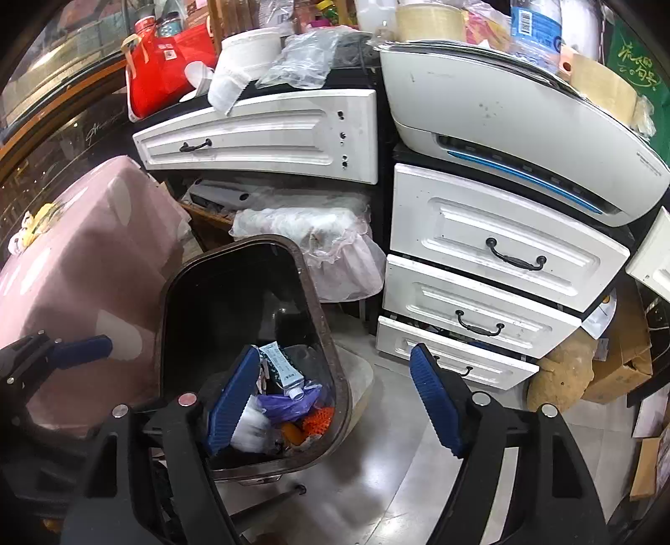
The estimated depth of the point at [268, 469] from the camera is 17 centimeters.
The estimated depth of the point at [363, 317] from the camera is 83 centimeters.
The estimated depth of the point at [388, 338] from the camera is 63 centimeters.
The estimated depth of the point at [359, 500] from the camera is 52 centimeters.
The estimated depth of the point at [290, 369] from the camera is 47 centimeters.
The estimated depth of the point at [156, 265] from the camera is 31 centimeters.
